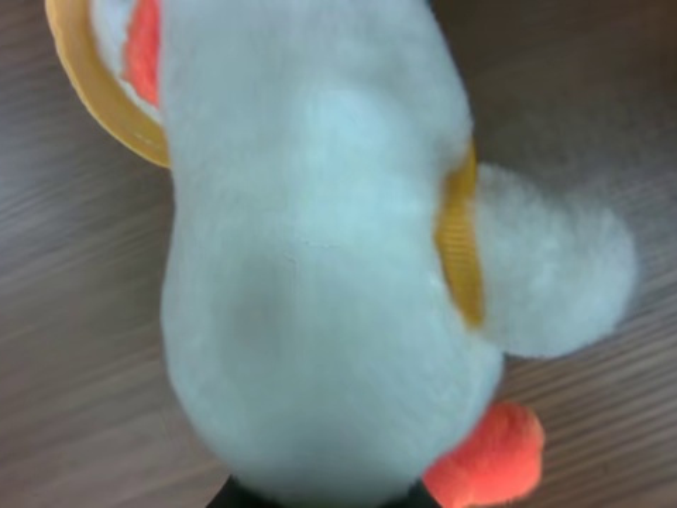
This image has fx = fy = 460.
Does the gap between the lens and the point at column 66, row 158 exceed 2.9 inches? Yes.
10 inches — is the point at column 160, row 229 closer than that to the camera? Yes.
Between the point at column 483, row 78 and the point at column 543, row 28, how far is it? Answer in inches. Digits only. 0.8
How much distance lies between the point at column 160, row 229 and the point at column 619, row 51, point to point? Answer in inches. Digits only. 5.7
